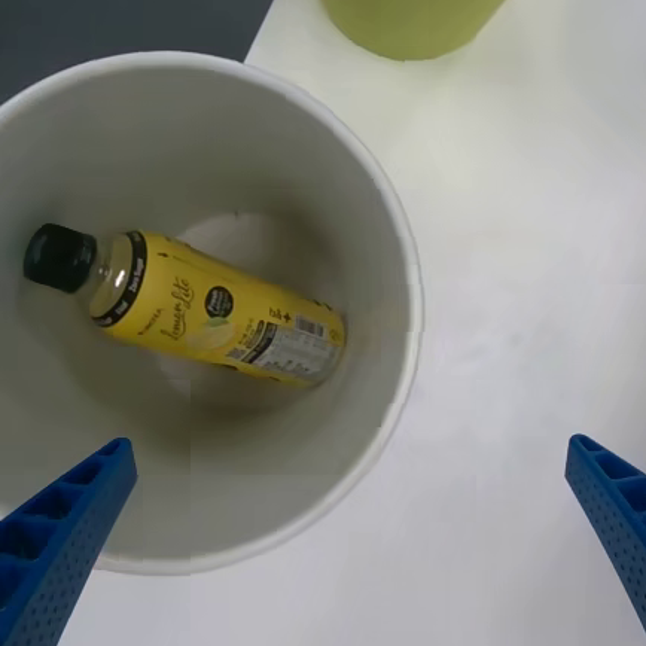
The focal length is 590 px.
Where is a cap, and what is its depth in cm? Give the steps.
Pixel: (52, 256)
Opposite edges: (27, 247), (89, 267)
Size in the image = √((89 - 27)² + (267 - 247)²) = 65 px
True size ≈ 3.1 cm
Distance from the camera = focal length × true size / size in the image = 590 × 3.1 / 65 = 28.1 cm
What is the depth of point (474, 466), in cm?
45.7
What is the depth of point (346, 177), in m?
0.269
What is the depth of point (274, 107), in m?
0.251
